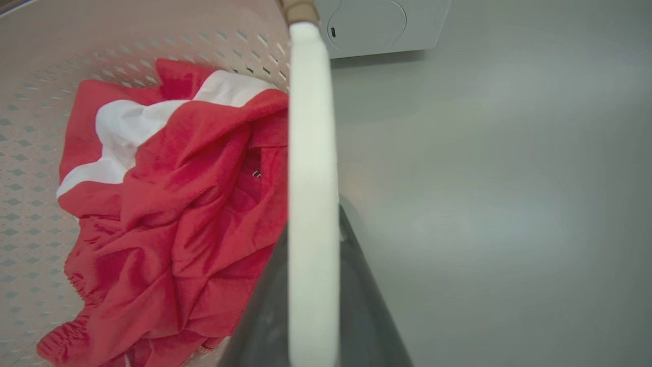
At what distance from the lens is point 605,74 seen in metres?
0.21
